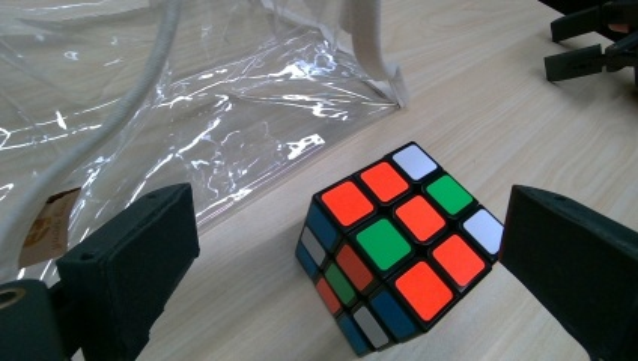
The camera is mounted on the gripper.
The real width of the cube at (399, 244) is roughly 7.8 centimetres.
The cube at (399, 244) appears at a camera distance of 11.3 centimetres.
